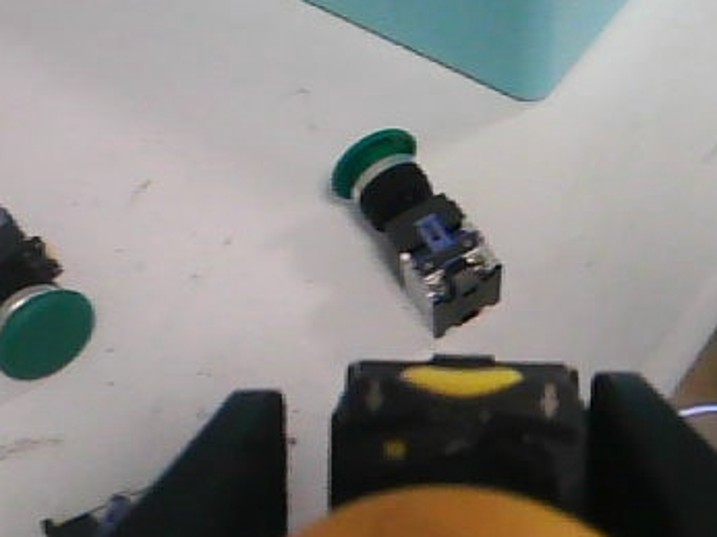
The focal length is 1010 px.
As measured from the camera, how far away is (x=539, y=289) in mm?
395

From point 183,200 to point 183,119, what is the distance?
0.147 ft

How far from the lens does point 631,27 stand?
45.1cm

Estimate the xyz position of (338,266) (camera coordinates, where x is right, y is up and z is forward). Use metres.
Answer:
(-0.008, 0.001, 0.415)

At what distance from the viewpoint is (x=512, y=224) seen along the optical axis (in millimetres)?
411

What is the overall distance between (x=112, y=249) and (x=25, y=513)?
0.107 m

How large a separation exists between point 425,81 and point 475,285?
128 mm

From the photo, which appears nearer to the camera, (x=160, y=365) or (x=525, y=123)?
(x=160, y=365)

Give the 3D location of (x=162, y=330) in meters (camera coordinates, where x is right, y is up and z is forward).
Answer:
(-0.075, -0.023, 0.409)

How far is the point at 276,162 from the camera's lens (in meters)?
0.447

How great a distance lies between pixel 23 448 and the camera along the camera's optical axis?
0.391 meters

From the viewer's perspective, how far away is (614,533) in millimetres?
96

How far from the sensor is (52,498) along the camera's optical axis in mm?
380

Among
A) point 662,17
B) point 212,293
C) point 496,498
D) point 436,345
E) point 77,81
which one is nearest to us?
point 496,498

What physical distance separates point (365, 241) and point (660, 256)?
0.118m

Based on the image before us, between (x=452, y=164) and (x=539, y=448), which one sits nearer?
(x=539, y=448)

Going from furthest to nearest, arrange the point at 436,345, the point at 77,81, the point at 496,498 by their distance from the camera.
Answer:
1. the point at 77,81
2. the point at 436,345
3. the point at 496,498

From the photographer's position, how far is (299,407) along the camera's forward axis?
0.386 m

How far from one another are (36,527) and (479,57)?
0.809 ft

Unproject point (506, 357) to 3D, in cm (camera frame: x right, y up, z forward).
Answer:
(5.5, -3.3, 38.3)

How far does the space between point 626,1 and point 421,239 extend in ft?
0.572

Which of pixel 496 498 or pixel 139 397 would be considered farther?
pixel 139 397

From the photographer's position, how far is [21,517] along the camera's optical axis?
37.8 cm
